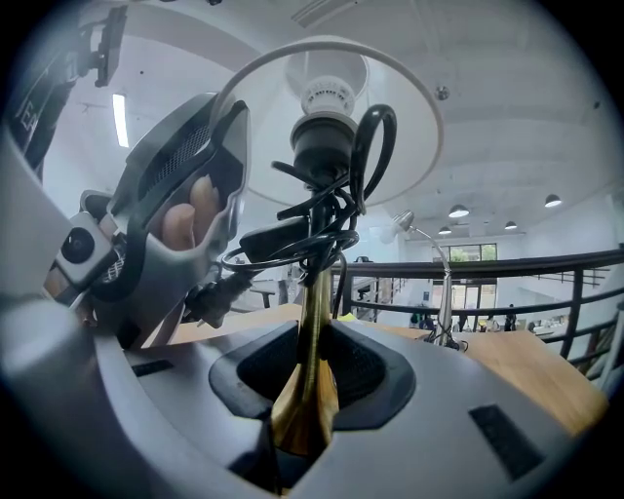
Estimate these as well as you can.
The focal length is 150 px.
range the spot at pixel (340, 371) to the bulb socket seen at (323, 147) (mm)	162
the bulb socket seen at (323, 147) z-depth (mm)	103
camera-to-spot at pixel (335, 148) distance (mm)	104
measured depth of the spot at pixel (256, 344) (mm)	65
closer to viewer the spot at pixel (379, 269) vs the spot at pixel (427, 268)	spot at pixel (427, 268)
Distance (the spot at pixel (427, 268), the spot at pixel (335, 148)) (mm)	750
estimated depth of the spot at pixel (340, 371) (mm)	78
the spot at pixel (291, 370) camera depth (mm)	86
